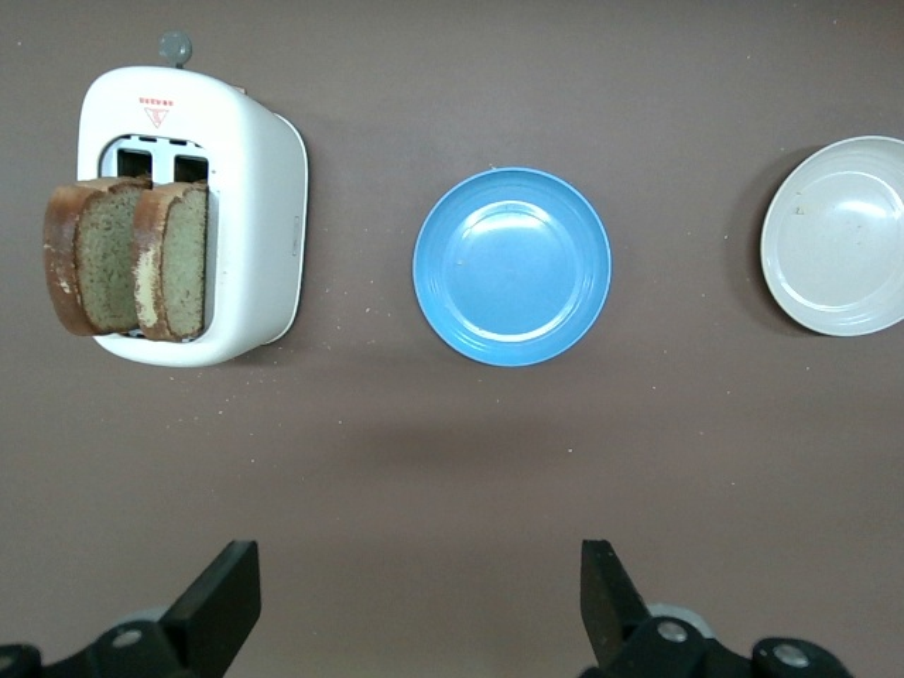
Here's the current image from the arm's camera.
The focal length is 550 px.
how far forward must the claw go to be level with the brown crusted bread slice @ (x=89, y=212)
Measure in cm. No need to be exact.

around 19 centimetres

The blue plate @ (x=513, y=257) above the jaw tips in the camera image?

yes

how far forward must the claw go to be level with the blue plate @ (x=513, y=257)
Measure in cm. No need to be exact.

around 41 centimetres

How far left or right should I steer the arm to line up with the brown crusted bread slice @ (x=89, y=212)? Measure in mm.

left 221 millimetres

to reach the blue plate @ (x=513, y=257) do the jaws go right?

yes

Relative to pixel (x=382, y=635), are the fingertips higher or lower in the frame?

higher

